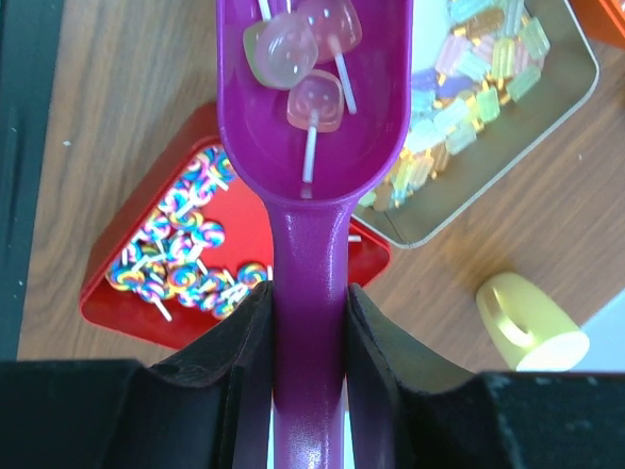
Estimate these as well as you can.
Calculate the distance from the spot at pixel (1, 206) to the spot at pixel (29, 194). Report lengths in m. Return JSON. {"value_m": 0.023}
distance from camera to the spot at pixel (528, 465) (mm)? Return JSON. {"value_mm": 29}
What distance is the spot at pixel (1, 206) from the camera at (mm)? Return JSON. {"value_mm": 300}
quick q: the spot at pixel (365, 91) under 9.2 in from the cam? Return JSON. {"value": true}
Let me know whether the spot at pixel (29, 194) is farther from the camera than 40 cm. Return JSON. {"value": false}
